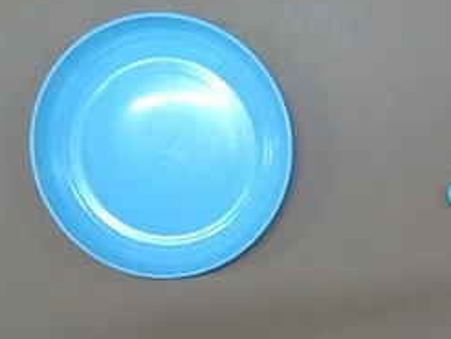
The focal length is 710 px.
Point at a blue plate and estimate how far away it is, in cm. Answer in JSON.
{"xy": [160, 123], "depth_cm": 55.1}
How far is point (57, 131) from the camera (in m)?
0.54
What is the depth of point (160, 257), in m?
0.56
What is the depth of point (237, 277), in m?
0.57
